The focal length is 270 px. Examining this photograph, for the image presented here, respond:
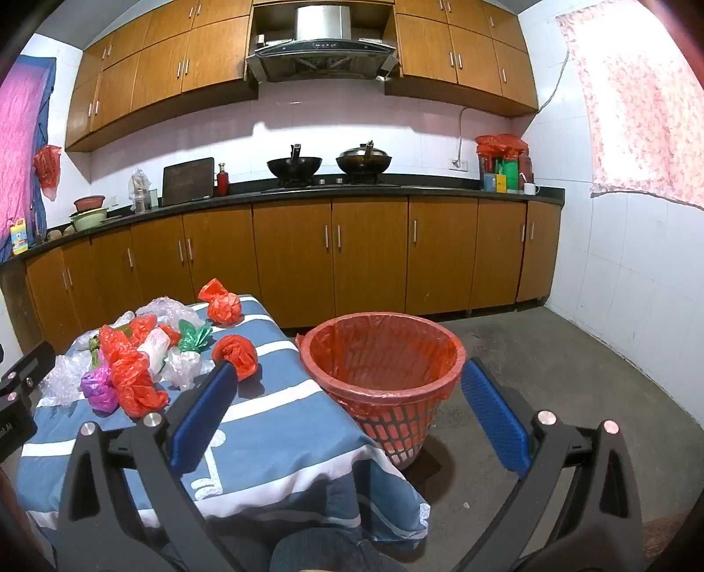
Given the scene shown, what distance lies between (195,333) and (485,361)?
118.3 centimetres

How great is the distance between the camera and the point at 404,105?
5.167 feet

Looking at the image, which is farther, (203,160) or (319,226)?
(203,160)

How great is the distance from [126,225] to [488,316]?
2.22m

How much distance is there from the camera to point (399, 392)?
0.33 metres

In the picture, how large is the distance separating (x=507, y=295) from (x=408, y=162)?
111.3cm

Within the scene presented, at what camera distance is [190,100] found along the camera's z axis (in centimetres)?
118.5

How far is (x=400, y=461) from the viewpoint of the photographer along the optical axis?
1.419ft

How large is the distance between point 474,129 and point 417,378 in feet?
6.46

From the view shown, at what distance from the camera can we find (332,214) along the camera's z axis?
1238 mm

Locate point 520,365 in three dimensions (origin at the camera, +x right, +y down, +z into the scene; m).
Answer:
(0.801, 0.371, 1.058)

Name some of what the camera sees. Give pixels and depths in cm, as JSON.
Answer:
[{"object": "red plastic basket", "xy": [383, 352], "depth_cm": 58.8}]

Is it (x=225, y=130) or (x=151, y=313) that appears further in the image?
(x=225, y=130)

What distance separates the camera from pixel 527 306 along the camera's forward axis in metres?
1.64

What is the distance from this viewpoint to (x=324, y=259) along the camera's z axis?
1307 millimetres

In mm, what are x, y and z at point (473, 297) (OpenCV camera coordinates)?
(728, 61, 1488)

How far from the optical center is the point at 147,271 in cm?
118.9
